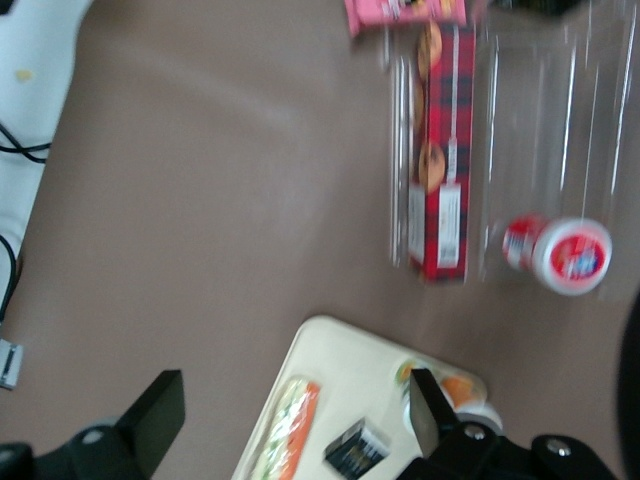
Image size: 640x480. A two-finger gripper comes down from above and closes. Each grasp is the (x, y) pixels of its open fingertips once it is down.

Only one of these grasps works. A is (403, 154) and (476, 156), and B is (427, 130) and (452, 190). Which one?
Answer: A

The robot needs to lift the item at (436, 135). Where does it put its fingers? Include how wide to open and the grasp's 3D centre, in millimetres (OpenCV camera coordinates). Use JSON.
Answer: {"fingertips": [[407, 161], [473, 160]], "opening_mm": 65, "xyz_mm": [115, -80, 383]}

